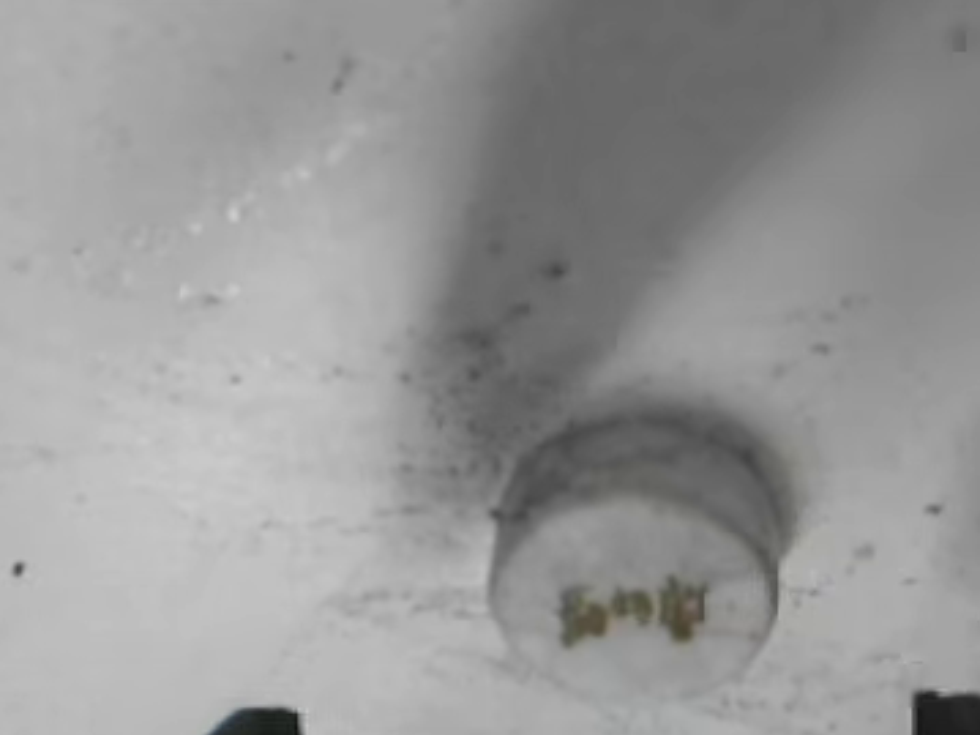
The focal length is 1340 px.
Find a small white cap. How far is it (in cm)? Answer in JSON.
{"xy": [640, 553], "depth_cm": 12.7}
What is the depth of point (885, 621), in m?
0.146
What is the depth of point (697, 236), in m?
0.118
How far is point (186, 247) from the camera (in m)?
0.123
